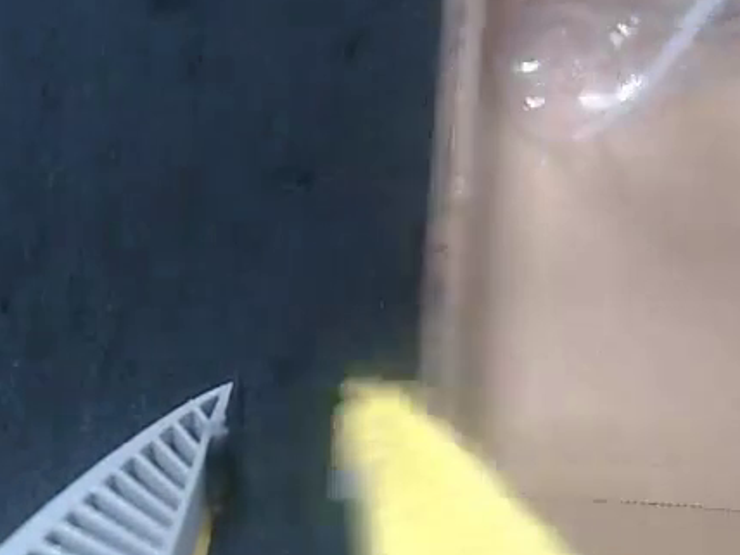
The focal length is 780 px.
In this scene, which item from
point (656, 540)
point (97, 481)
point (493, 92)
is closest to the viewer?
point (97, 481)

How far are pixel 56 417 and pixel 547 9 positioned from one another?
0.547 feet

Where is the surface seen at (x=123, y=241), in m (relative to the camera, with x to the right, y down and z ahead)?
(-0.065, -0.010, 0.204)

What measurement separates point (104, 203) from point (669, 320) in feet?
0.505

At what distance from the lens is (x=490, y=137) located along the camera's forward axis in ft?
0.704

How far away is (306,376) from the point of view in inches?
8.14

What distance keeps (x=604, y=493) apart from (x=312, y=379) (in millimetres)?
84

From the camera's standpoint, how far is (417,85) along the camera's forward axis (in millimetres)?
211

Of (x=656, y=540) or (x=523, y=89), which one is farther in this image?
(x=523, y=89)

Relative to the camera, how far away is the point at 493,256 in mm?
214

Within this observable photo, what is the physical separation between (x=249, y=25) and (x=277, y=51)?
0.033 feet

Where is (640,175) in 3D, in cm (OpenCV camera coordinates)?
(7.2, -2.7, 21.8)

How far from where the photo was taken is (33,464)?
0.658 feet

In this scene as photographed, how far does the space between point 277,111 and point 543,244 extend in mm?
80

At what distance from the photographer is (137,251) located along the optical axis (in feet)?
0.669

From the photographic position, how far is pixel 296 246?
207 millimetres

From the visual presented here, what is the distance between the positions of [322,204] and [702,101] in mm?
106

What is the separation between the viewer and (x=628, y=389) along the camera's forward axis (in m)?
0.215

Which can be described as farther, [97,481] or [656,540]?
[656,540]

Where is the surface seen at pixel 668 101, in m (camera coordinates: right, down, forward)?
(0.080, -0.047, 0.218)

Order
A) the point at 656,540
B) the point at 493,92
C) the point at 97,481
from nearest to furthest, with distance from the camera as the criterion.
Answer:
1. the point at 97,481
2. the point at 656,540
3. the point at 493,92

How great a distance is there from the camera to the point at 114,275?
203 mm
